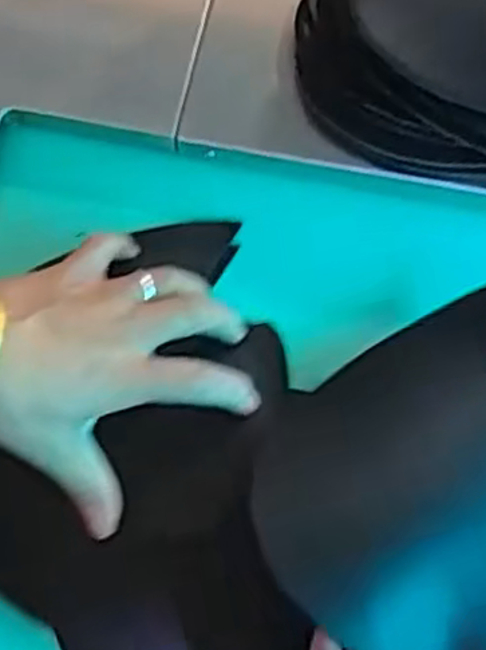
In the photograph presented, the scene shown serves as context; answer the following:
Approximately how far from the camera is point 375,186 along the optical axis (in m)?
0.51

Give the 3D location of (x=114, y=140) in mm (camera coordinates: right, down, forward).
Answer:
(-78, -113, 525)

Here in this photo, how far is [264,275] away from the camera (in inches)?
20.04

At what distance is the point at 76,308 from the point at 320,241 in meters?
0.15

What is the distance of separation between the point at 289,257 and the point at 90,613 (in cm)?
21.5

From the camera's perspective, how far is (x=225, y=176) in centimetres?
51.8

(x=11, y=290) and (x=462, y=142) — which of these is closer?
(x=11, y=290)

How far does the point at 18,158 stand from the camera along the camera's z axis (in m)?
0.52

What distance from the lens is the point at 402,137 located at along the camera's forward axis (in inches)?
19.51

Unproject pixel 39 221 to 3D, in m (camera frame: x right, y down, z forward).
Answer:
(-0.123, -0.063, 0.524)

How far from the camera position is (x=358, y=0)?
488 mm

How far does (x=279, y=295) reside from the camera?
19.98 inches

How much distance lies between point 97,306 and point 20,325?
0.05m

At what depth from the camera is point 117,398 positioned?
16.79 inches

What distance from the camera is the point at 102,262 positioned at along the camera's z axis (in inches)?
18.43

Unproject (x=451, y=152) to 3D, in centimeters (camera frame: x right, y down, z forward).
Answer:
(11.8, -9.9, 49.4)

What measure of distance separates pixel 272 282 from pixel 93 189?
0.403ft

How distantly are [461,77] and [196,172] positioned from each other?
6.34 inches

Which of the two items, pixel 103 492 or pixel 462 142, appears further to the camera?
pixel 462 142
